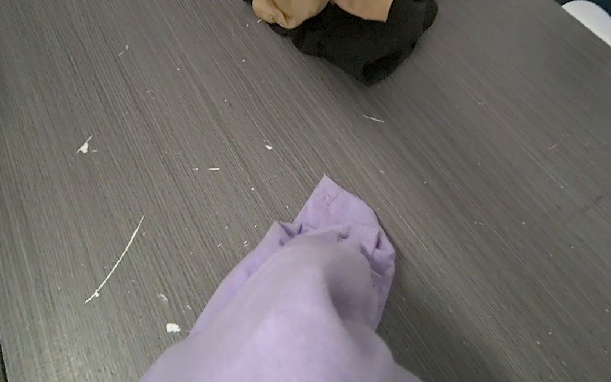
need distance point (444, 66) to point (156, 158)
[centimetres] Format: JSON
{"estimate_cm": 33.6}
Estimate the camera's range to point (156, 158). [centimetres] Format: JSON
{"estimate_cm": 37.1}
camera-to-point (206, 33) minus camera-to-point (487, 360)? [centimetres] Format: JSON
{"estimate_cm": 14.3}
How far does the camera sit from point (480, 205)? [centimetres] Format: JSON
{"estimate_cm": 37.7}
does point (596, 337) sit further than 61 cm away from the lens
Format: JSON
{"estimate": false}
I want the depth gap: how far behind point (480, 250) is point (444, 66)? [centimetres] Format: JSON
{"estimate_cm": 10.6}
